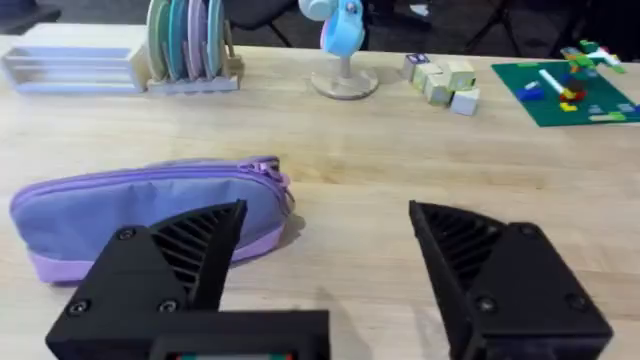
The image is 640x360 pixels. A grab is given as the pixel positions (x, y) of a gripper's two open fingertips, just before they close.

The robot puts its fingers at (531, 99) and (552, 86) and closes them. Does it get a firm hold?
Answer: No

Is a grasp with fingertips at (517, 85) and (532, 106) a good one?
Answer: Yes

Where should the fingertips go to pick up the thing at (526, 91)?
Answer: [[519, 84], [533, 108]]

